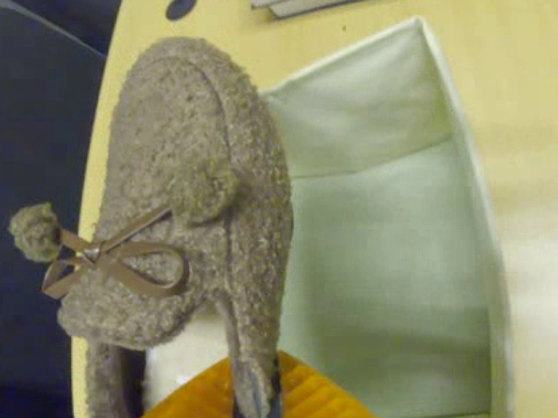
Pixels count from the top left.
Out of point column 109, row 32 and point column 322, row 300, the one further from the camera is point column 109, row 32.
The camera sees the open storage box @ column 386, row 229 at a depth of 35.4 centimetres.
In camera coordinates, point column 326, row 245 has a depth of 37.3 centimetres.
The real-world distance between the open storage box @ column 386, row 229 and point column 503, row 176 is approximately 11.1 centimetres.
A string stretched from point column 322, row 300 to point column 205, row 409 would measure 26.1 centimetres.
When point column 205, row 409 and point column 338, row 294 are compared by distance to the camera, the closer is point column 205, row 409.
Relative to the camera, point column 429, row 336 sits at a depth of 31.7 centimetres.
